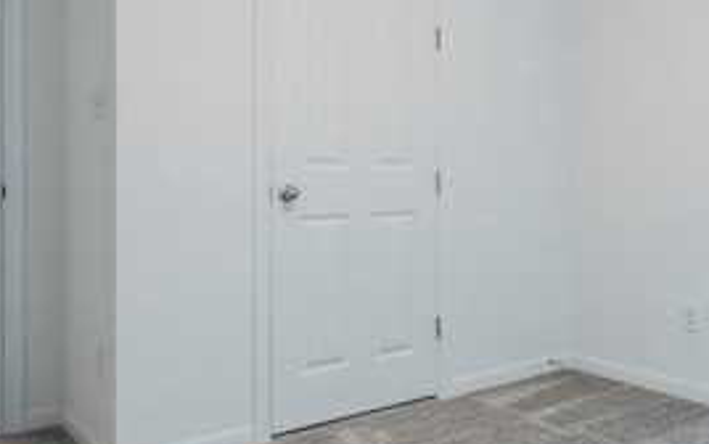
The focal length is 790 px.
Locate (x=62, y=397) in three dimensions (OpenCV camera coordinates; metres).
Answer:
(-1.10, 0.68, 3.40)

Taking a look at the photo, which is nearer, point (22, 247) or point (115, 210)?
point (115, 210)

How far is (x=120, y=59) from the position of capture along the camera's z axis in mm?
2751

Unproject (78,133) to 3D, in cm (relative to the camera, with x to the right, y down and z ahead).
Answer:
(-100, -34, 315)

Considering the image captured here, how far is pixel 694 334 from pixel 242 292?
1.92 meters

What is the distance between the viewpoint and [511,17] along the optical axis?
368 cm

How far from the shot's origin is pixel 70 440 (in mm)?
3217

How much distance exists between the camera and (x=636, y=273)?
3.56m

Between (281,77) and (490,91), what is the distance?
1.09 metres

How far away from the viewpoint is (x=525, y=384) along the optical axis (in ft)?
12.1

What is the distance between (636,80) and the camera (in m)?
3.49

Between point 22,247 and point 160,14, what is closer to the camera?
point 160,14

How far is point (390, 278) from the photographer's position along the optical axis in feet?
11.2

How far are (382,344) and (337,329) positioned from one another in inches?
9.6

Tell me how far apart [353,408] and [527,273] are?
1103 millimetres

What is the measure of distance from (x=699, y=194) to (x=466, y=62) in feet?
3.97

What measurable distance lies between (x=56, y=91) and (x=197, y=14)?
78 cm

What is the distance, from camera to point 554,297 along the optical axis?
3903 mm

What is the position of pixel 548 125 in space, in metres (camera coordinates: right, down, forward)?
(0.99, -0.49, 3.84)

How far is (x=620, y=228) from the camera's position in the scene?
3.62 metres

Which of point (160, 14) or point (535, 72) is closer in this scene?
point (160, 14)
